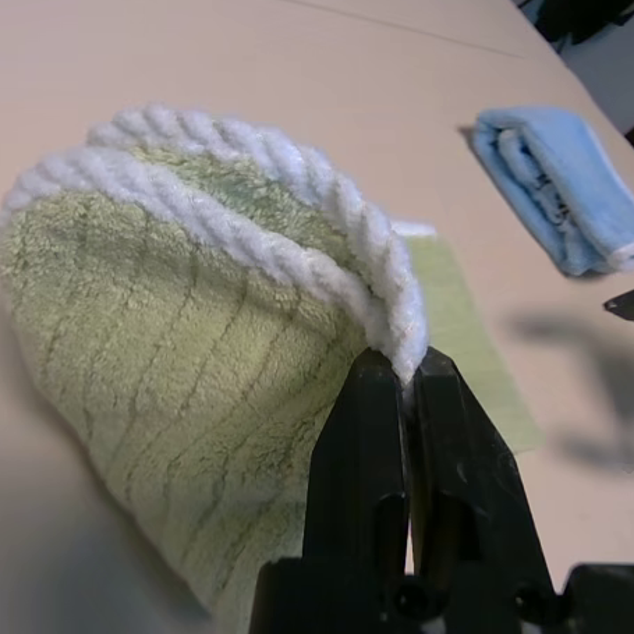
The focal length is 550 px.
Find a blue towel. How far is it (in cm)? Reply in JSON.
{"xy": [545, 159], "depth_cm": 41.6}
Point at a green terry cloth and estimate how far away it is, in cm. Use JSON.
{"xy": [198, 277], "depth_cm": 11.9}
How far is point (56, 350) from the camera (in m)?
0.132
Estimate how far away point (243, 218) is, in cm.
11.6
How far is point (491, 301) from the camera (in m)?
0.349
